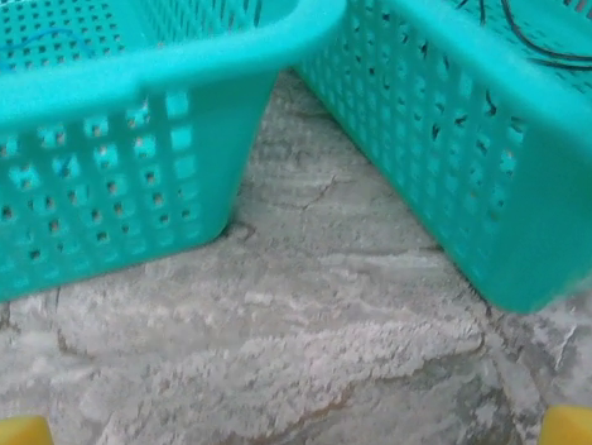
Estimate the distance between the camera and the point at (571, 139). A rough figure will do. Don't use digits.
ten centimetres
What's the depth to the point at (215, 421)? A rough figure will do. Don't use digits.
sixteen centimetres
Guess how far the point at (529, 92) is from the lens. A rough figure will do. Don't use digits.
eleven centimetres
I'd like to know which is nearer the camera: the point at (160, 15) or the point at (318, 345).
the point at (318, 345)
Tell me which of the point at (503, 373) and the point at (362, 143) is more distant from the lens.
the point at (362, 143)
